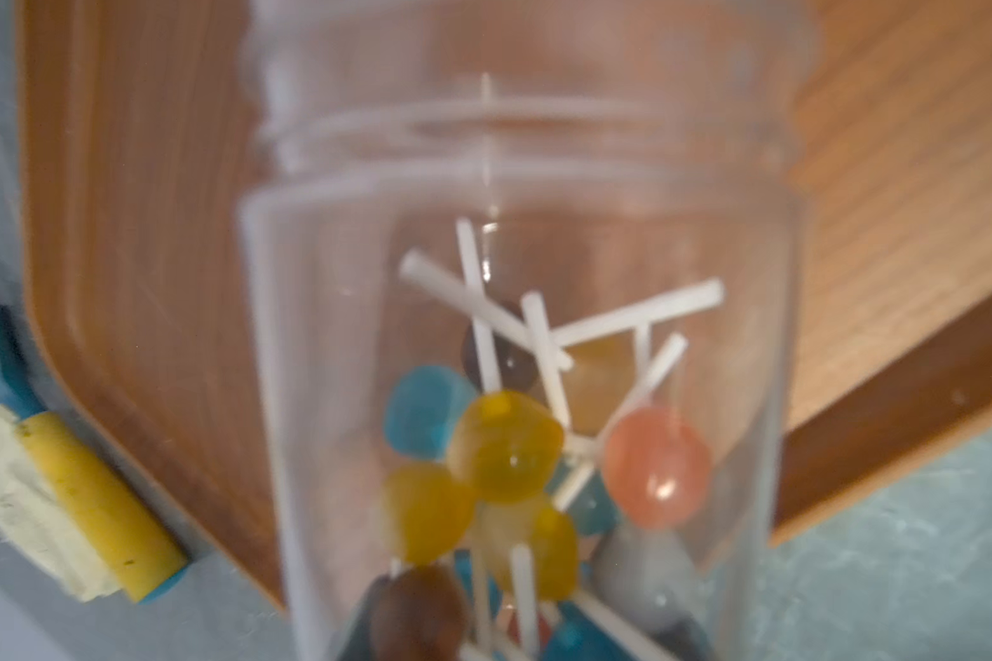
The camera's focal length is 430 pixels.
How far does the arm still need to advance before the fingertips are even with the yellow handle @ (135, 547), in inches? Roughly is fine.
4in.
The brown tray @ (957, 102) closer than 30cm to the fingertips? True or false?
True.
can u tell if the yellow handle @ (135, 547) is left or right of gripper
For the yellow handle @ (135, 547), it's left.
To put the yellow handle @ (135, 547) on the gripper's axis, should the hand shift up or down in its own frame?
The gripper should go down.
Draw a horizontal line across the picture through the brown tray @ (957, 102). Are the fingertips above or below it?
The fingertips appear below the brown tray @ (957, 102) in the picture.
